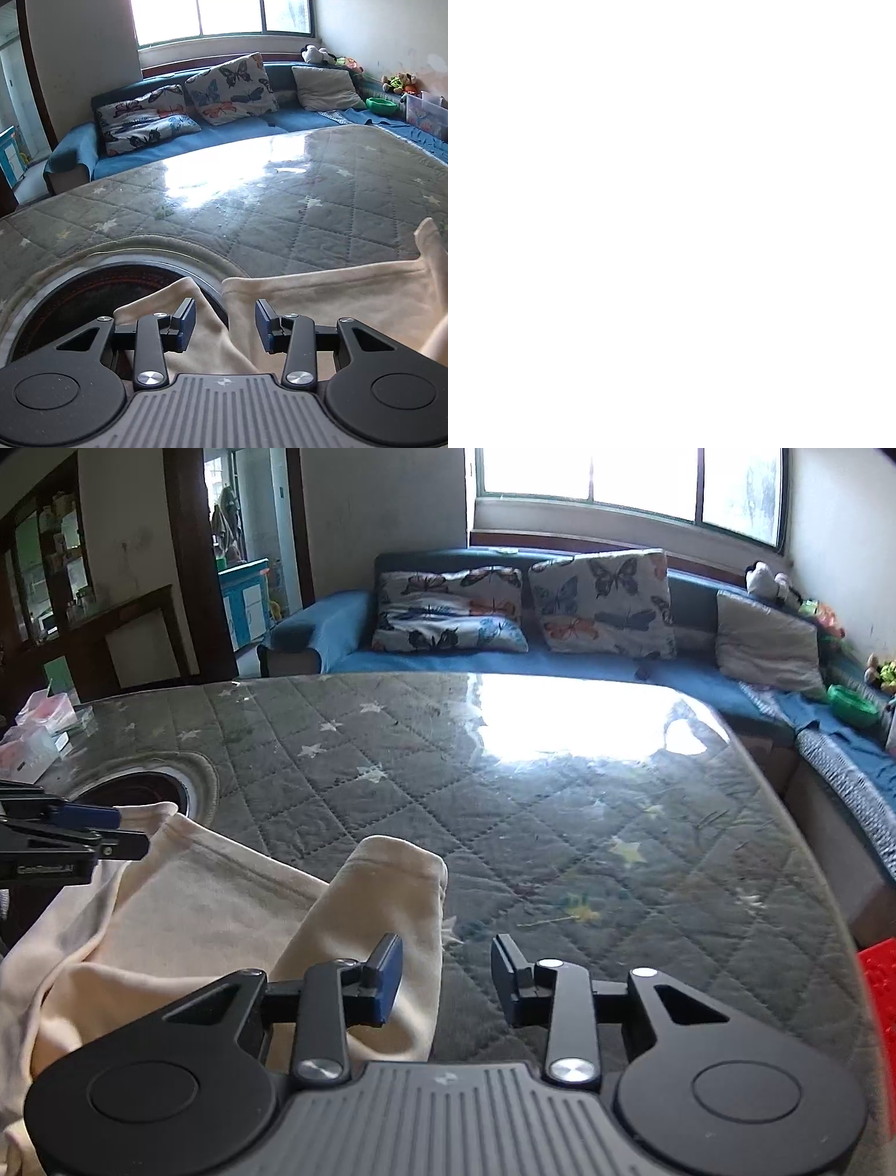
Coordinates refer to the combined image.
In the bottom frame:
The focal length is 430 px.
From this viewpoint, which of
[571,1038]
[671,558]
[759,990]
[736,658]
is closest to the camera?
[571,1038]

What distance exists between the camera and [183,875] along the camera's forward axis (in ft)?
0.82

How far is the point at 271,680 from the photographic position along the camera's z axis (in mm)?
539

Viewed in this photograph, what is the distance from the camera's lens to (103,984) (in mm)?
117

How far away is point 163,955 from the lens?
0.20 m

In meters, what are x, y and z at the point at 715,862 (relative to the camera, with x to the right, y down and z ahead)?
(0.183, 0.032, 0.255)

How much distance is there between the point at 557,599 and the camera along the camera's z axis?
5.283ft

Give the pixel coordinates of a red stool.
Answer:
(887, 1019)

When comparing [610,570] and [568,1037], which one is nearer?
[568,1037]

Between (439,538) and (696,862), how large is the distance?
77.91 inches

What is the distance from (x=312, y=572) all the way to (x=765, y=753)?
2.16m

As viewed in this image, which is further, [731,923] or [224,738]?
[224,738]

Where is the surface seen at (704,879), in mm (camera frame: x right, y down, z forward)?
(167, 41, 244)

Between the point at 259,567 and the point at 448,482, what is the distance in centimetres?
204.1

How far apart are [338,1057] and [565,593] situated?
6.144 ft

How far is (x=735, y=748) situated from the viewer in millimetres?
379

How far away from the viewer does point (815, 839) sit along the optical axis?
1074 millimetres

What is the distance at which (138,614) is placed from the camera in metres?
1.76
